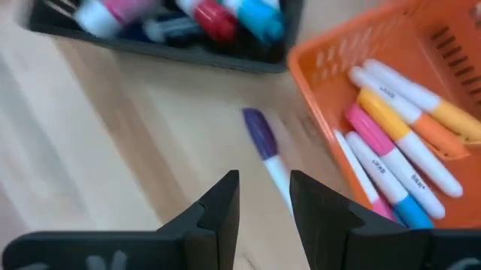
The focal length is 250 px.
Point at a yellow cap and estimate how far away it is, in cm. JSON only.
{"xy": [373, 104], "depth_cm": 15.2}
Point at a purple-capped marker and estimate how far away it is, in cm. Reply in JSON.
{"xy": [261, 133], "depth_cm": 16.4}
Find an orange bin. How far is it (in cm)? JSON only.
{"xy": [419, 34], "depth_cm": 15.9}
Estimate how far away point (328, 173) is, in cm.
16.7
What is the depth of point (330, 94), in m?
0.168
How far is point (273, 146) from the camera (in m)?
0.163
